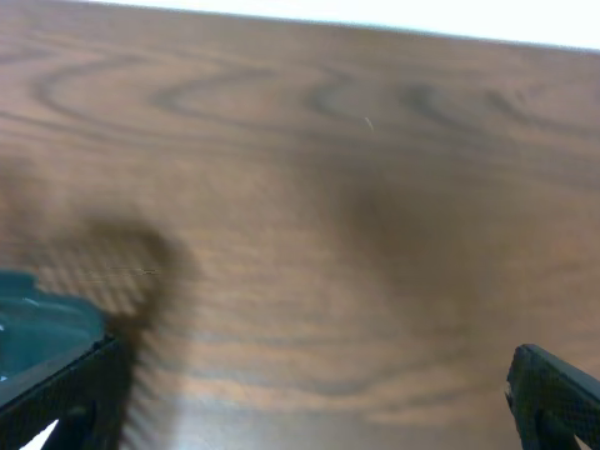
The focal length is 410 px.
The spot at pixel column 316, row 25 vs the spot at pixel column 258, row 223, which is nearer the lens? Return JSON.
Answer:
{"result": "spot at pixel column 258, row 223"}
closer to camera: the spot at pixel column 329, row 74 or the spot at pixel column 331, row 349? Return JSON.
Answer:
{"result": "spot at pixel column 331, row 349"}
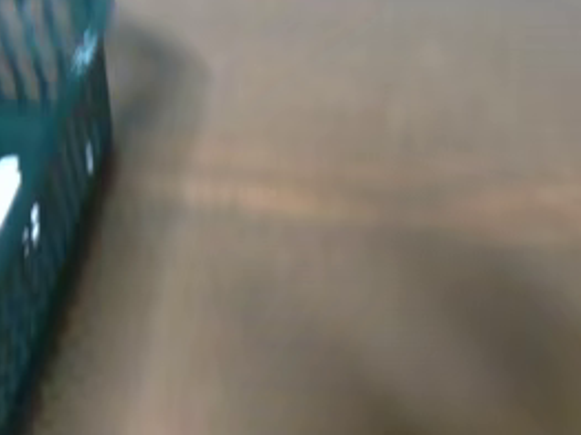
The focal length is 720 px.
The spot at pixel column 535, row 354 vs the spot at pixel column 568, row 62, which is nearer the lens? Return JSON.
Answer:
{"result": "spot at pixel column 535, row 354"}
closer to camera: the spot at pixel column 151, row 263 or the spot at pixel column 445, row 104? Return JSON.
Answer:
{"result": "spot at pixel column 151, row 263"}
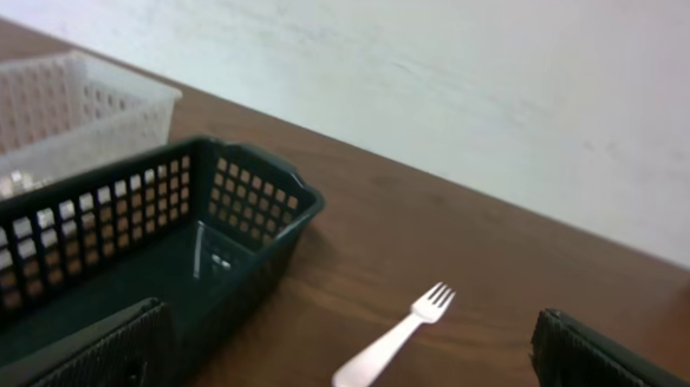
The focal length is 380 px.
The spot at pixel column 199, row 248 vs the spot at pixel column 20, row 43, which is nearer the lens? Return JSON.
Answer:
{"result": "spot at pixel column 199, row 248"}
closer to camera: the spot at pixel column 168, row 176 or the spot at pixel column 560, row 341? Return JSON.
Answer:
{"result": "spot at pixel column 560, row 341"}
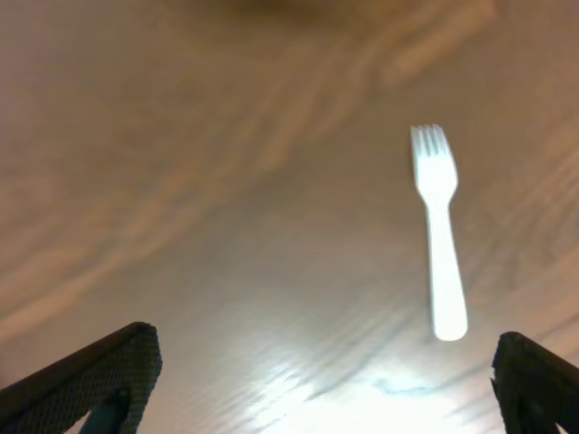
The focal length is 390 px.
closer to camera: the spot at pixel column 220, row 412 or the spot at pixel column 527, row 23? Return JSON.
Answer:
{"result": "spot at pixel column 527, row 23"}
